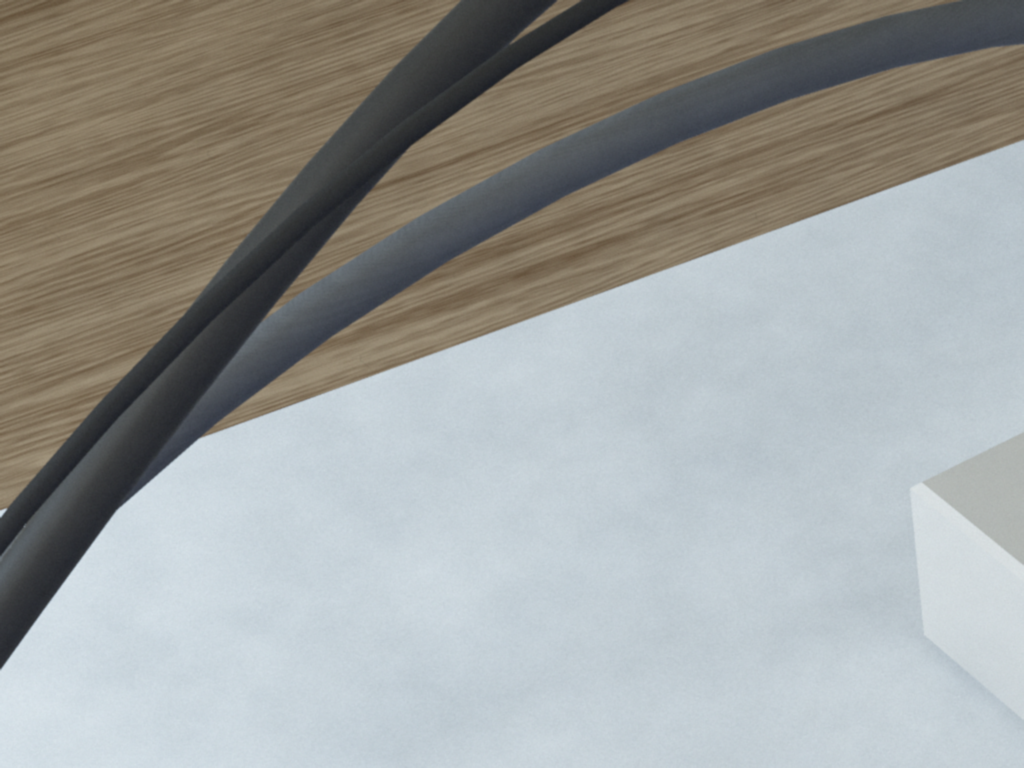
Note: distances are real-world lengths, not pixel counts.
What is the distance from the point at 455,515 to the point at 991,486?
0.15 metres

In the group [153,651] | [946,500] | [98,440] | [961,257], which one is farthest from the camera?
[961,257]

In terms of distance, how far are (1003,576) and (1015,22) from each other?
6.97 inches

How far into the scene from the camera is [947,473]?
1043 millimetres

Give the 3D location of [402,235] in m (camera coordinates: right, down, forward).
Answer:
(-0.020, -0.028, 0.848)

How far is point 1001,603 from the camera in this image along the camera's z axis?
3.365 feet

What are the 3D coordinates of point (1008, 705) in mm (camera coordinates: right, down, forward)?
(114, 74, 1044)

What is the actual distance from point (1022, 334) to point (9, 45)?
5.097ft

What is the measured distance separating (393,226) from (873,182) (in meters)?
0.26

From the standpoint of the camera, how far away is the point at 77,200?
2505mm

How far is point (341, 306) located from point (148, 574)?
0.30 m

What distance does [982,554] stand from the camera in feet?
3.36

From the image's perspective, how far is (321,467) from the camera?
1.15 meters

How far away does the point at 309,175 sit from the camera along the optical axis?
805 millimetres

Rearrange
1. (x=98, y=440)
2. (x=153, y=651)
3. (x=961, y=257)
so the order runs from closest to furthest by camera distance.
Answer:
1. (x=98, y=440)
2. (x=153, y=651)
3. (x=961, y=257)

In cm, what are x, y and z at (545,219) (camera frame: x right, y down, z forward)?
(1.8, -8.8, 243.2)

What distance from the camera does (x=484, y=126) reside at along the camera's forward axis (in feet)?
8.24

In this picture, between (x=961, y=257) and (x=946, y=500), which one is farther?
(x=961, y=257)

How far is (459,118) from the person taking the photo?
8.274 ft

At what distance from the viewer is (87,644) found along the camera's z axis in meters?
1.11

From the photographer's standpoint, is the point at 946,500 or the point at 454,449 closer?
the point at 946,500

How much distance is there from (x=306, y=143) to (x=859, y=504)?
143.0cm

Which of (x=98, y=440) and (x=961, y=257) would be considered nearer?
(x=98, y=440)
